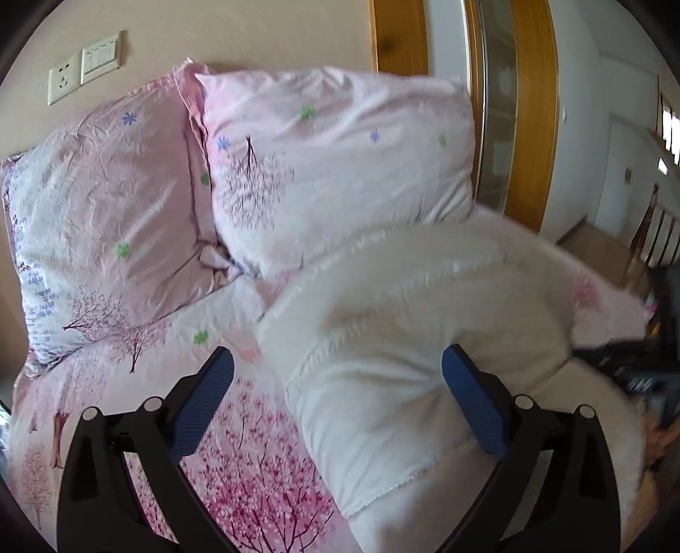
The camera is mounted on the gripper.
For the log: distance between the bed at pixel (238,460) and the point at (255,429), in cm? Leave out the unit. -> 3.6
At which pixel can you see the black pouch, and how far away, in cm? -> not in this picture
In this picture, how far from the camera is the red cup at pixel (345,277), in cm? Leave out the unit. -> red cup not found
